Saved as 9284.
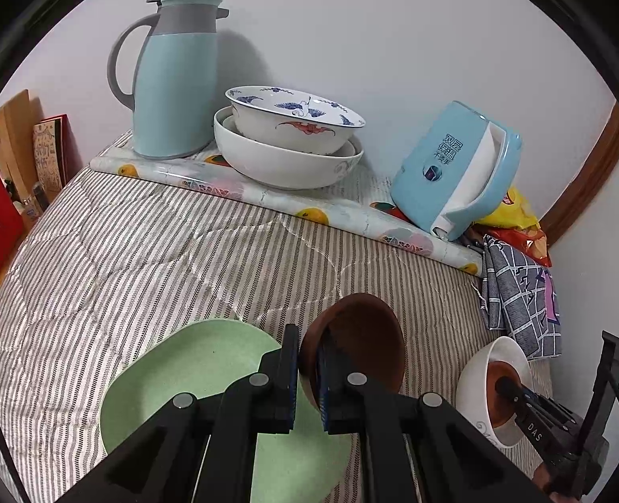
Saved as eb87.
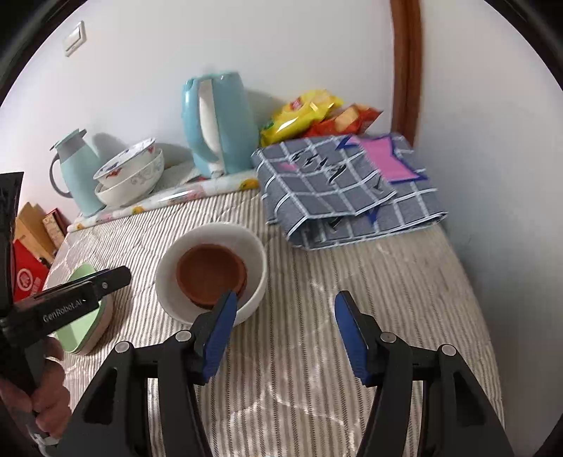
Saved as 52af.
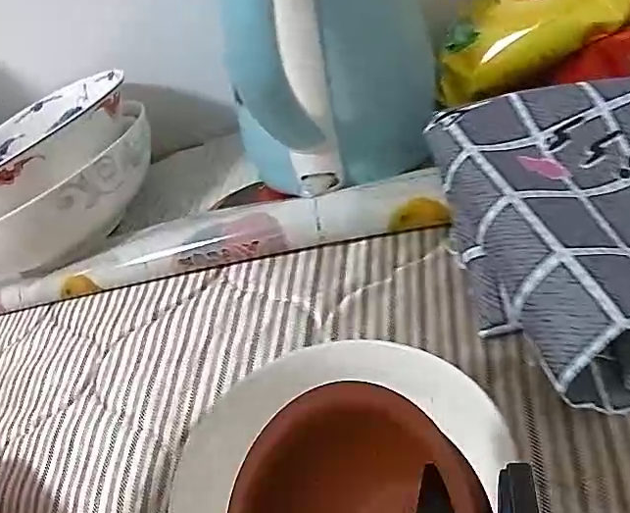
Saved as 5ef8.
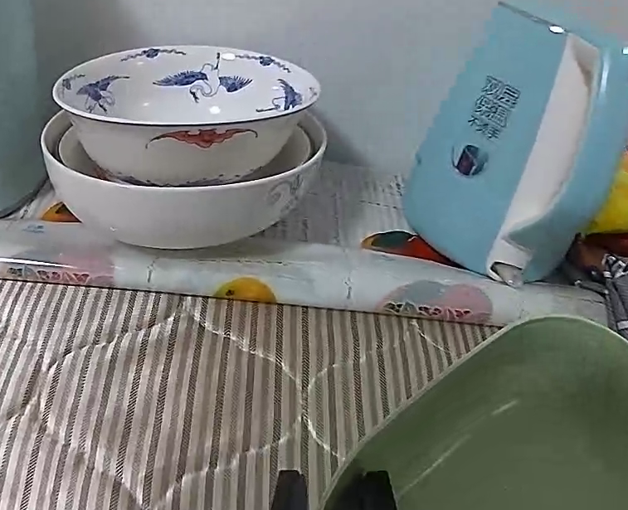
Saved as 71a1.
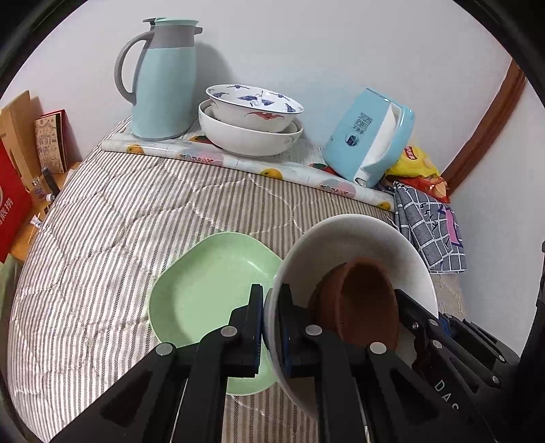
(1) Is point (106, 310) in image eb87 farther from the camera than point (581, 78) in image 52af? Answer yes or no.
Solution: no
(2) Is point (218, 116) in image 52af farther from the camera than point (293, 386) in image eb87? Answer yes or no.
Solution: yes
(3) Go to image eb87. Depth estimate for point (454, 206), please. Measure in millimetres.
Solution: approximately 356 millimeters
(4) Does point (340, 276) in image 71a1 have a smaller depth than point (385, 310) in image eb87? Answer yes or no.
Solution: yes
